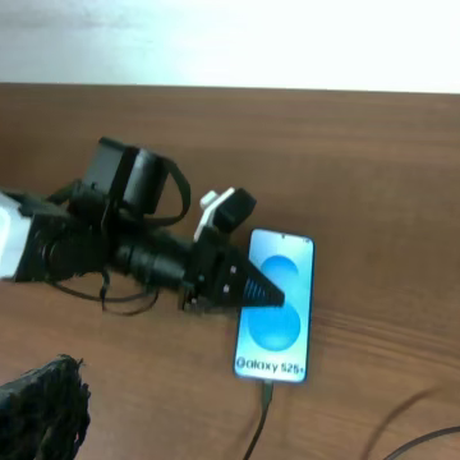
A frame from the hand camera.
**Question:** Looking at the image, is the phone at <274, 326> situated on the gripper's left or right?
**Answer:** left

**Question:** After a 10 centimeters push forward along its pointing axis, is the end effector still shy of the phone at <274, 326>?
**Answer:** yes

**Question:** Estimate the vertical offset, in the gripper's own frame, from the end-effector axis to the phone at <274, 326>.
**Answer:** 19.3 centimeters down

